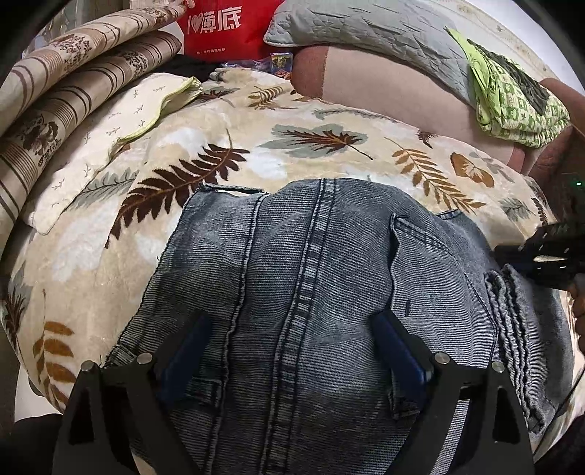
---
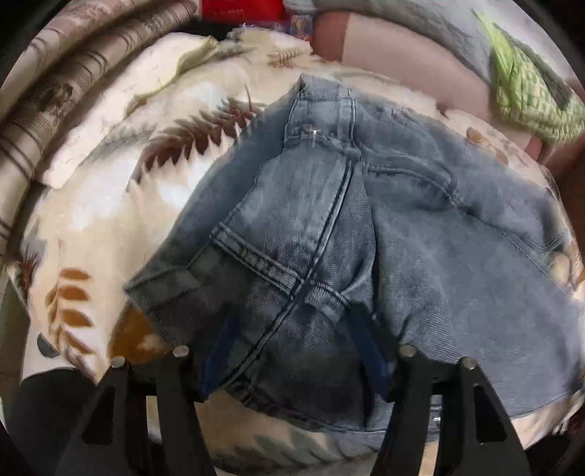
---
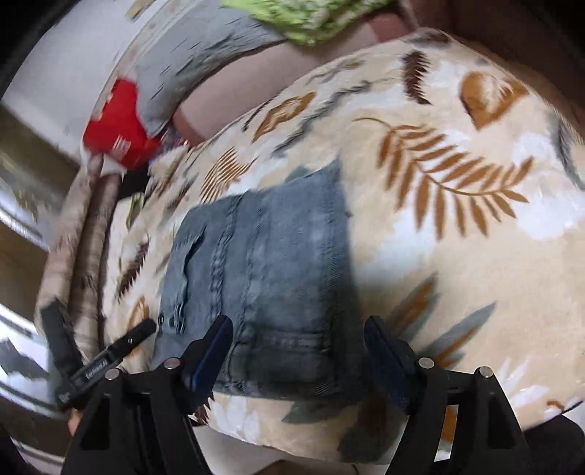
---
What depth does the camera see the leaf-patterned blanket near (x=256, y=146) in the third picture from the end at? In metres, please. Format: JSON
{"result_m": 0.257}

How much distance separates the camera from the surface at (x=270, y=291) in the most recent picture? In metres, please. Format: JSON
{"result_m": 0.158}

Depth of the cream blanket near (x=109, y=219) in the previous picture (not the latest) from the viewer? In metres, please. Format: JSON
{"result_m": 0.136}

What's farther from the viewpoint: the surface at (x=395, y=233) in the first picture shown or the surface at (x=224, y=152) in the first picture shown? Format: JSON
{"result": "surface at (x=224, y=152) in the first picture shown"}

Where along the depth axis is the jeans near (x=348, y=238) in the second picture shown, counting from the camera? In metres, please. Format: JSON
{"result_m": 0.122}

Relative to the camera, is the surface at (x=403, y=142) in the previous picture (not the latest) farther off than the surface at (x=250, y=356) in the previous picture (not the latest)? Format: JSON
{"result": true}

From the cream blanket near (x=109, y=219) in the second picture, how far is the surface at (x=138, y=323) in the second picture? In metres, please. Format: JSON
{"result_m": 0.092}

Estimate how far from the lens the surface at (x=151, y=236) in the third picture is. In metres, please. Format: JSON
{"result_m": 0.465}

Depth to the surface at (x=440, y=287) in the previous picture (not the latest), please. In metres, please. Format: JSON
{"result_m": 0.114}

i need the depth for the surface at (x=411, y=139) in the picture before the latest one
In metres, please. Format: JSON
{"result_m": 0.172}

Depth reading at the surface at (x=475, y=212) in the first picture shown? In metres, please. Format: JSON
{"result_m": 0.224}

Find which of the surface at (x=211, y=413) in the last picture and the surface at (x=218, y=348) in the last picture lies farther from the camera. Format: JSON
{"result": "surface at (x=211, y=413) in the last picture"}

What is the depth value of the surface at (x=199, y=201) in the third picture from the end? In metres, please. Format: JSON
{"result_m": 0.154}

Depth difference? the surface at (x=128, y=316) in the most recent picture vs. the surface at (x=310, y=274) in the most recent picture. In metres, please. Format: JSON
{"result_m": 0.216}

